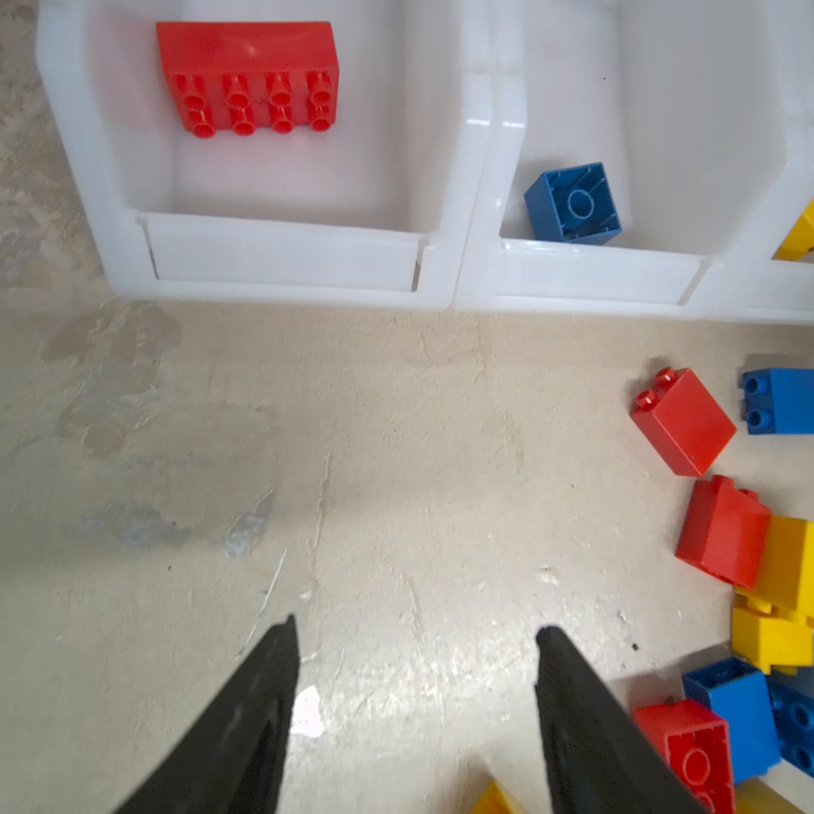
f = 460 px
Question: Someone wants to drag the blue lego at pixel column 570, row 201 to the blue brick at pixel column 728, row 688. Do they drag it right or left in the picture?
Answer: Right.

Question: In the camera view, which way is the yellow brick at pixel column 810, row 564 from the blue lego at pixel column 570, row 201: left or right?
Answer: Right.

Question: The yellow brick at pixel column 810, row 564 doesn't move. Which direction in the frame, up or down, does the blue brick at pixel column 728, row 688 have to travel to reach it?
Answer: Up.

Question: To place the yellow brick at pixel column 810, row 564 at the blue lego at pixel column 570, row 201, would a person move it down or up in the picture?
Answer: Up.

